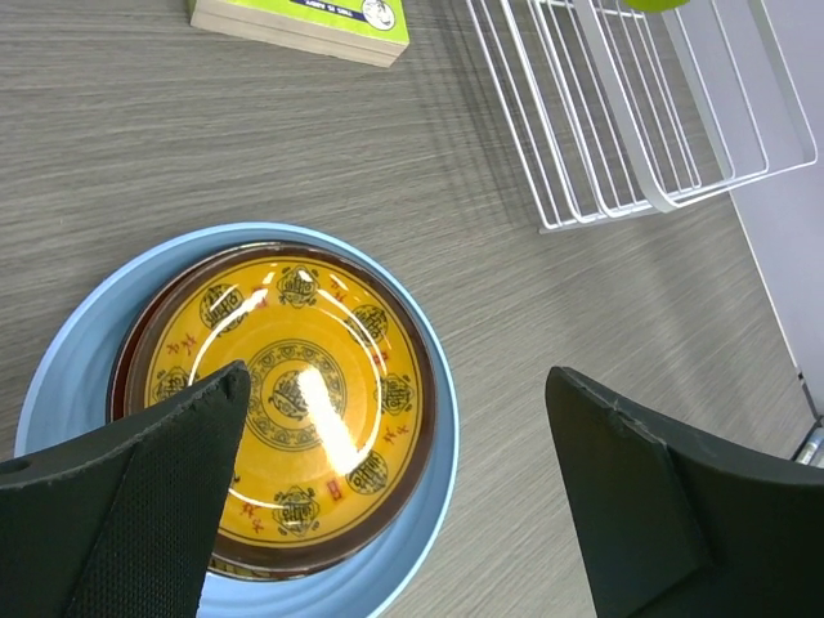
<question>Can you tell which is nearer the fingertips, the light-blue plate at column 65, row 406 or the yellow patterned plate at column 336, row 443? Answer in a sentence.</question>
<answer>The yellow patterned plate is the closer one.</answer>
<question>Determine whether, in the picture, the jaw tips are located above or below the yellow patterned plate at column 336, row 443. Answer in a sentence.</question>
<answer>In the picture, the jaw tips are above the yellow patterned plate at column 336, row 443.</answer>
